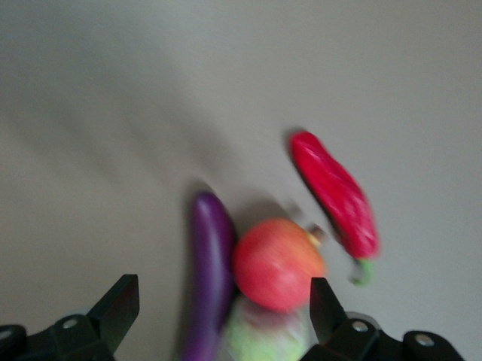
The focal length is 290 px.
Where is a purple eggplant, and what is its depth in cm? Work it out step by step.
Location: (213, 229)
Edge pixels: (193, 276), (232, 279)
Size in the image = √((232 − 193)² + (279 − 276)²) = 39 px
True size ≈ 3.5 cm
Depth = focal length × true size ÷ size in the image = 290 × 3.5 ÷ 39 = 26.0 cm
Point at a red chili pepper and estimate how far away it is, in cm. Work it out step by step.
Location: (339, 193)
Edge pixels: (325, 211), (362, 192)
Size in the image = √((362 − 325)² + (211 − 192)²) = 42 px
True size ≈ 3.6 cm
Depth = focal length × true size ÷ size in the image = 290 × 3.6 ÷ 42 = 24.9 cm
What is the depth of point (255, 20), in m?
0.244
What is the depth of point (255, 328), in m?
0.257
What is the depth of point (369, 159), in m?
0.280
